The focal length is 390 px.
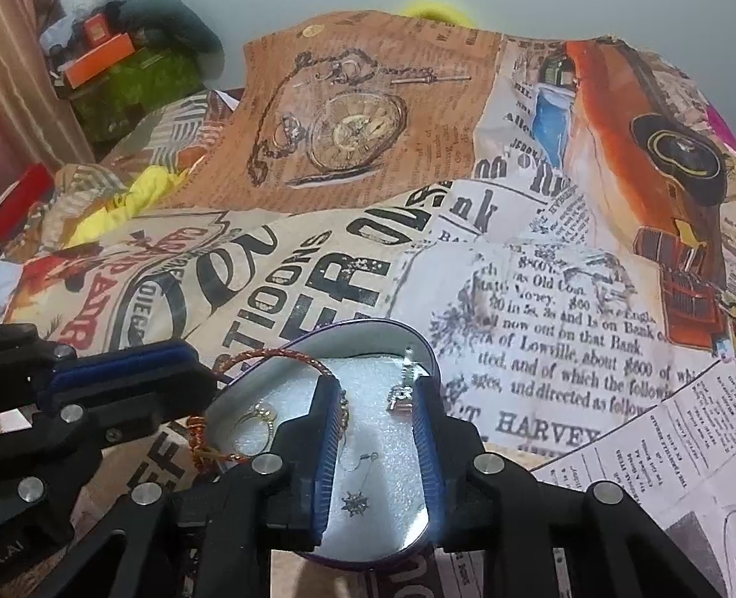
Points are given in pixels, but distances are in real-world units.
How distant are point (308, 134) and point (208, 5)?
1343 millimetres

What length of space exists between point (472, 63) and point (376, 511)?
58.4 cm

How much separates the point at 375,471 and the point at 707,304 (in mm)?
215

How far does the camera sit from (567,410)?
15.6cm

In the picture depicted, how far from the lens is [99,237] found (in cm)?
38.5

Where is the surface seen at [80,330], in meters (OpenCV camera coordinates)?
(-0.211, 0.024, 0.234)

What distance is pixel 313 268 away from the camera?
223 mm

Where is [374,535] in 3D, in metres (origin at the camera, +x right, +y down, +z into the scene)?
(0.002, 0.081, 0.118)

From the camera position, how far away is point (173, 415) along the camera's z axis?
0.361 ft

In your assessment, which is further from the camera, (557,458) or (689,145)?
(689,145)

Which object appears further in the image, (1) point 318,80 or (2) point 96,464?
(1) point 318,80

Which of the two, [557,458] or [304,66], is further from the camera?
[304,66]

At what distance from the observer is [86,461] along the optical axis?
0.074 meters

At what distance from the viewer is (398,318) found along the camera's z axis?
0.200m

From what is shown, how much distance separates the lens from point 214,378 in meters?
0.120

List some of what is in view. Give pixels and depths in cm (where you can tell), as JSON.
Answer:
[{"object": "small star pendant", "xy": [354, 503], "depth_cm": 13.0}, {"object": "gold ring", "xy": [255, 421]}, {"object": "newspaper-print spread", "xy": [544, 286], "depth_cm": 19.8}, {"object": "heart-shaped tin", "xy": [428, 359], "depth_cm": 15.2}, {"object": "silver ring", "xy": [403, 390]}]

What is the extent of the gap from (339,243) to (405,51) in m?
0.405

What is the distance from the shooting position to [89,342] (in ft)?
0.754
